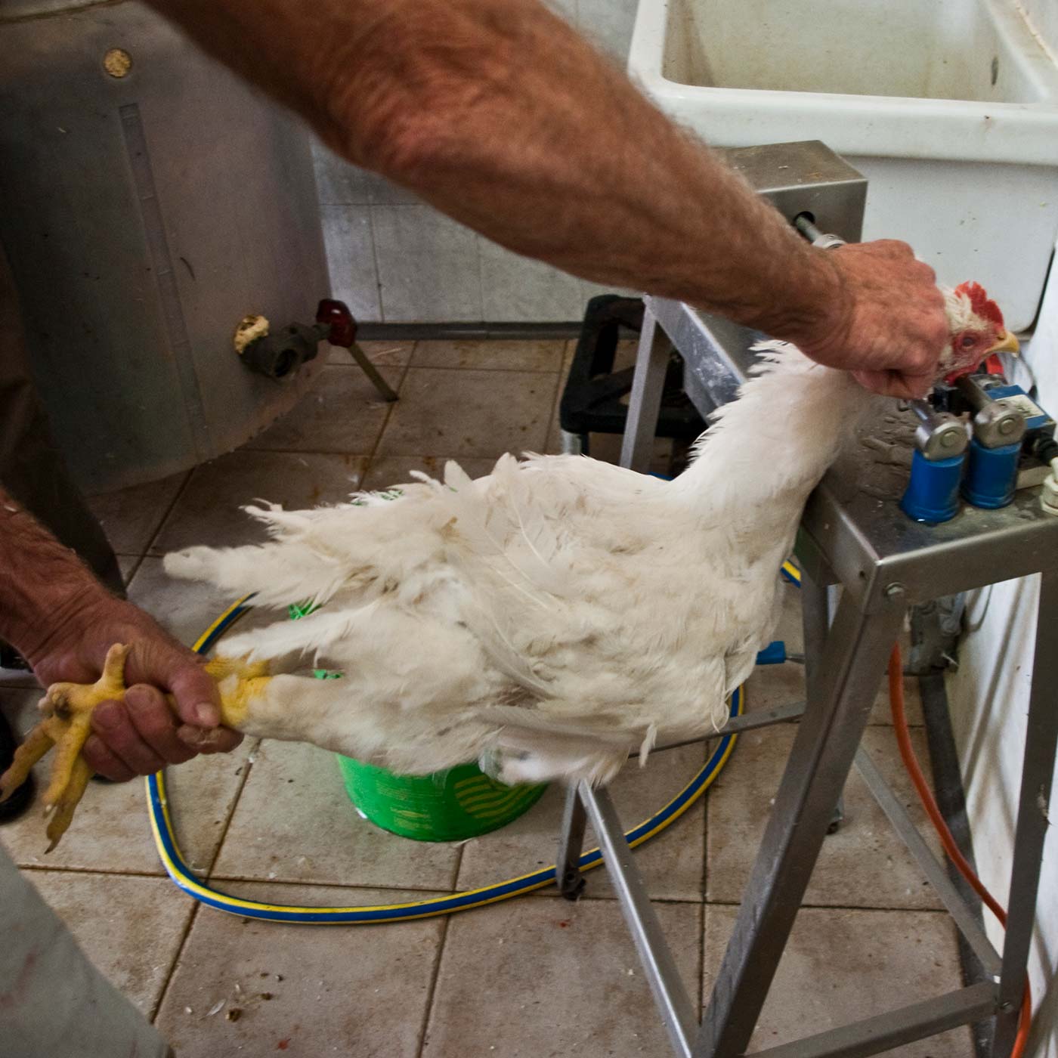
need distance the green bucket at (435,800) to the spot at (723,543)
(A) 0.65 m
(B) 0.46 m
A
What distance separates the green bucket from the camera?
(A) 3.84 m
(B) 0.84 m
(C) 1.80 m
C
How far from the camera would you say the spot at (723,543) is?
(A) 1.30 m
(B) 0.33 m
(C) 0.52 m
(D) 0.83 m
A
